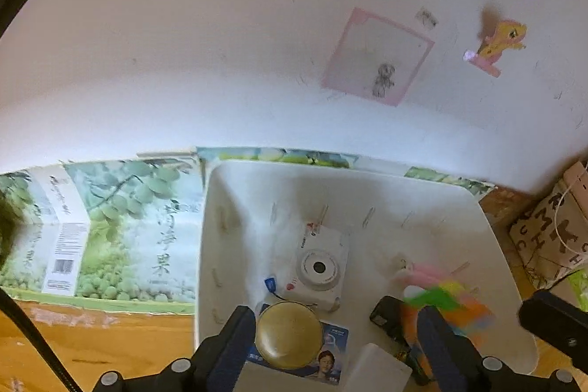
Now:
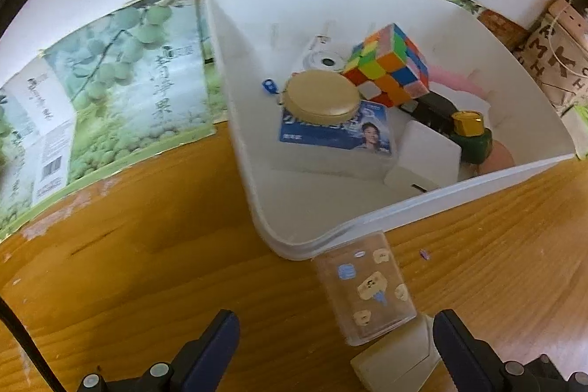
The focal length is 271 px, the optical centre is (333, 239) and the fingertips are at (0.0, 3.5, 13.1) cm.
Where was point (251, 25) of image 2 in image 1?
[252, 200]
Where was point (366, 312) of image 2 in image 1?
out of view
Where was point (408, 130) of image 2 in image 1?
[359, 356]
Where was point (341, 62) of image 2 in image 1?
[331, 268]
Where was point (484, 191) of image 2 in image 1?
out of view
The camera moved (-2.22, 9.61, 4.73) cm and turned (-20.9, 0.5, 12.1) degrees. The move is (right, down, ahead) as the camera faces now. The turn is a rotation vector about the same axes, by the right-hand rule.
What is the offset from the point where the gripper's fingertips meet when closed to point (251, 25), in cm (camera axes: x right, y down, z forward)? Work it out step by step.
Match in image 1: (252, 200)
Lens distortion: too large to triangulate
Estimated depth: about 19.5 cm
Right of the camera: about -8.1 cm
Down from the camera: about -21.1 cm
Offset = (right, down, depth) - fingertips = (-8.1, -21.1, 19.5) - (0.0, 3.5, 13.1) = (-8.1, -24.6, 6.4) cm
Is that point where the fingertips would close? no
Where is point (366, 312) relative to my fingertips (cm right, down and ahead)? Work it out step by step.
Match in image 1: out of view, so can't triangulate
Estimated depth: about 15.2 cm
Right of the camera = (x - centre x) * depth / focal length = (366 - 333) * 15.2 / 271 = 1.9 cm
Down from the camera = (y - centre y) * depth / focal length = (312 - 239) * 15.2 / 271 = 4.1 cm
Offset = (right, down, depth) - fingertips = (1.9, 4.1, 15.2) - (0.0, 3.5, 13.1) = (1.9, 0.6, 2.1) cm
Is that point where the fingertips would close? no
